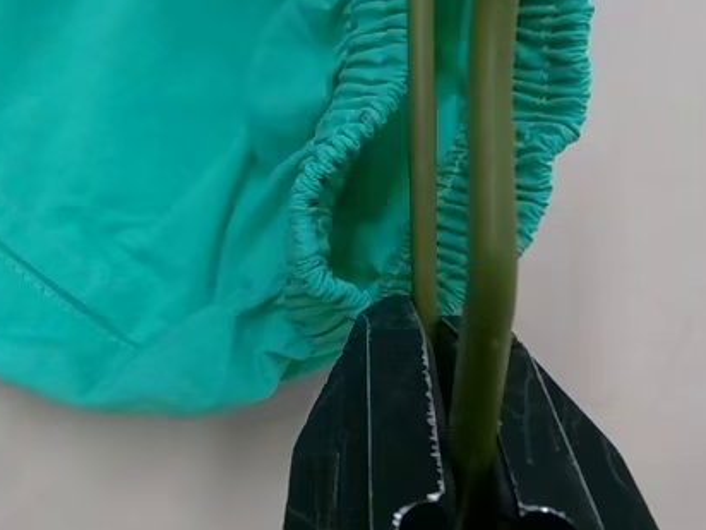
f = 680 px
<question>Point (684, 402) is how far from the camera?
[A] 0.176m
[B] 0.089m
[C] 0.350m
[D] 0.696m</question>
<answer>A</answer>
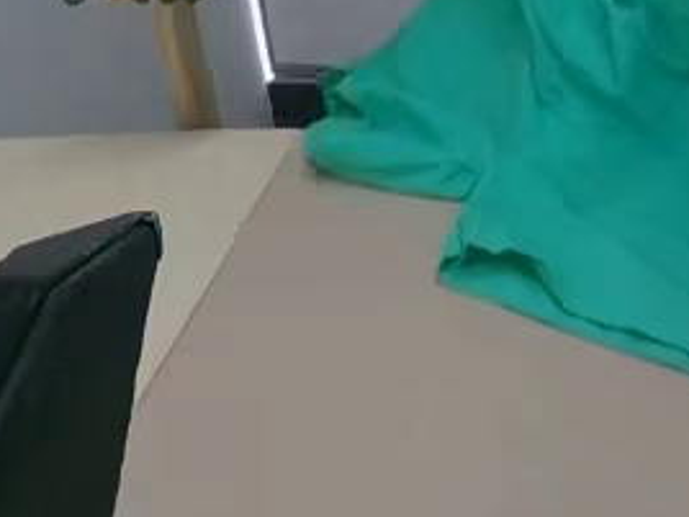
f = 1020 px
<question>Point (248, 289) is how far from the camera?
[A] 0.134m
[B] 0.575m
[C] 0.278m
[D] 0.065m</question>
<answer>B</answer>
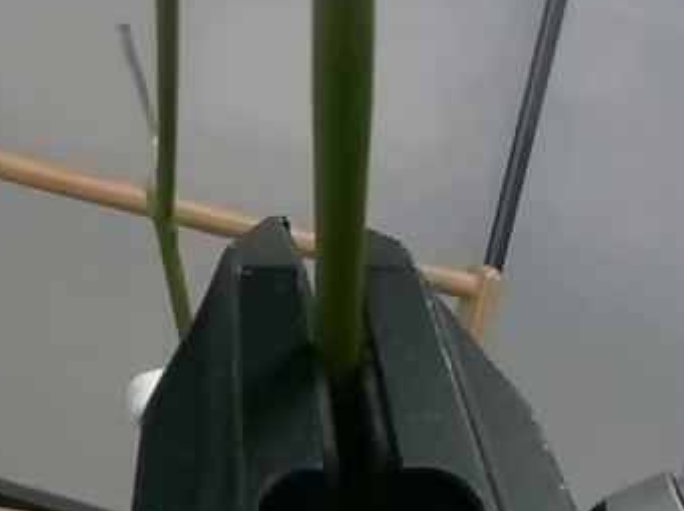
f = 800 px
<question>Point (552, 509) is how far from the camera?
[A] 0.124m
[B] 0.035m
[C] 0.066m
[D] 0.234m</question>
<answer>C</answer>
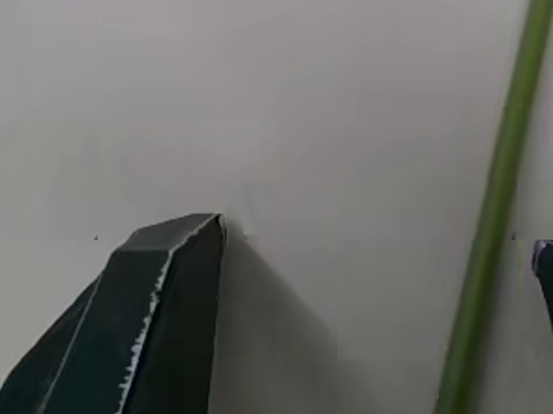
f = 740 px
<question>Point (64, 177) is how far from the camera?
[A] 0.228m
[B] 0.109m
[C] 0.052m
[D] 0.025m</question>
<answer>B</answer>
